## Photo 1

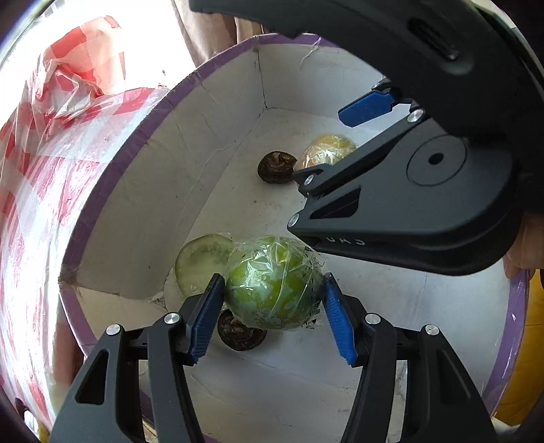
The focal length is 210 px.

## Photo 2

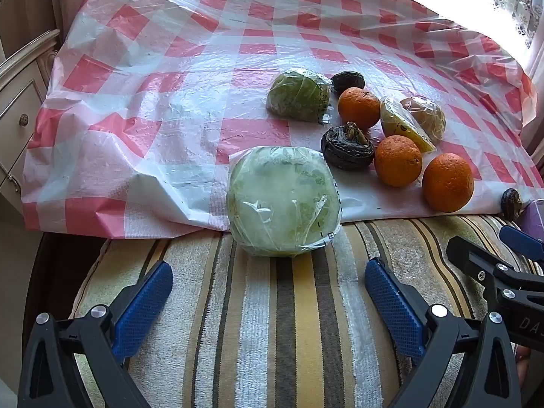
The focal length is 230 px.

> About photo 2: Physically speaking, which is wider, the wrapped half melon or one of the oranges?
The wrapped half melon.
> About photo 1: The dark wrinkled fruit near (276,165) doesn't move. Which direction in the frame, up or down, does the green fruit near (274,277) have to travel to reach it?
Up.
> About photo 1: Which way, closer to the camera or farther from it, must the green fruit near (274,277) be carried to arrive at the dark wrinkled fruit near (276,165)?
Farther.
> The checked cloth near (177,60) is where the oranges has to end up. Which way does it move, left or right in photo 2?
Left.
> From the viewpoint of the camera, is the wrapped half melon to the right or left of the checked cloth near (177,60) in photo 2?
Right.
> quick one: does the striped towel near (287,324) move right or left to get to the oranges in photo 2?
Right.
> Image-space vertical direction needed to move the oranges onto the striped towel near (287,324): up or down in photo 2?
Down.
